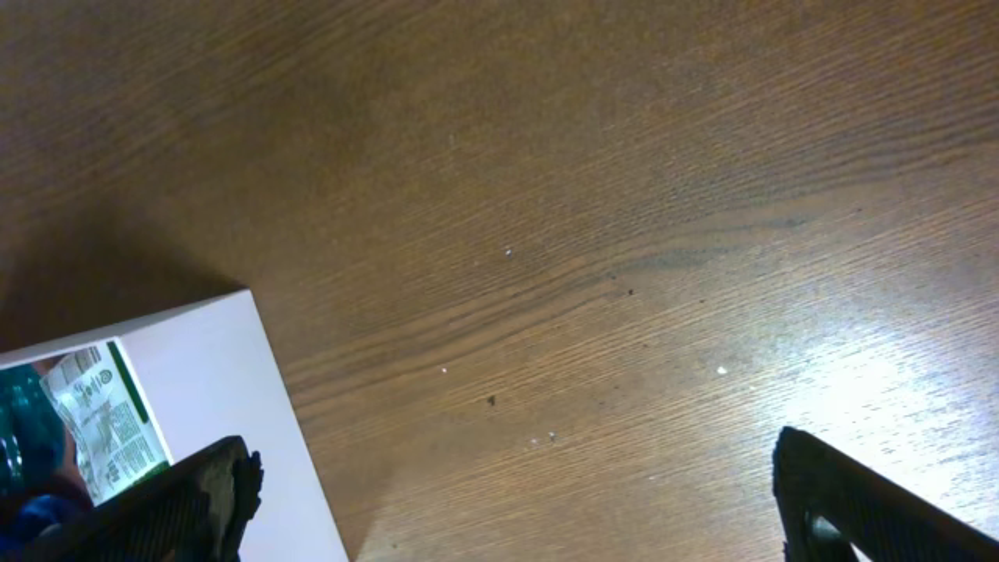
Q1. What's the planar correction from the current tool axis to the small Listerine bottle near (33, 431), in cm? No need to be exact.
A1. left by 27 cm / down by 13 cm

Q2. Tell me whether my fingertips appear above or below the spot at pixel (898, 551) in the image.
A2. above

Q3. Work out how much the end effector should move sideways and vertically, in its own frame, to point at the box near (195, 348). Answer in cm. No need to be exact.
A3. left by 14 cm / down by 6 cm

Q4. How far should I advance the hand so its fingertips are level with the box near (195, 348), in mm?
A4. 127 mm

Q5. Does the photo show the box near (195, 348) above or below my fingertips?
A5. above

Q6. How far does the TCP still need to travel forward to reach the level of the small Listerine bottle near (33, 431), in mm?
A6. 157 mm

